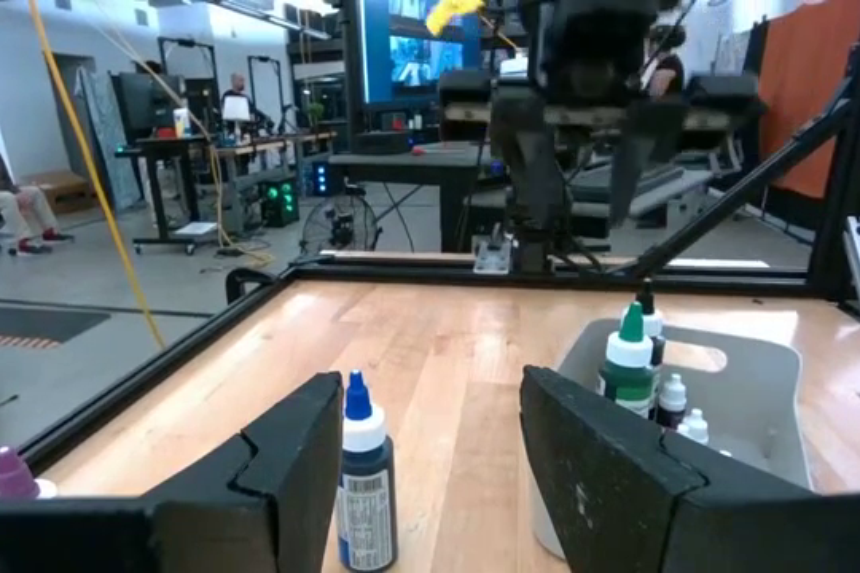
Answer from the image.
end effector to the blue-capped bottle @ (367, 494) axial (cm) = 12.8
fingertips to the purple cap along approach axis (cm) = 8.5
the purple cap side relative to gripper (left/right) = left
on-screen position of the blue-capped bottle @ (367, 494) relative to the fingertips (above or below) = below
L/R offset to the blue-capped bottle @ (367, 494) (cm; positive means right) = -1.8
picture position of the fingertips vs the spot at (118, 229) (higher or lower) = lower
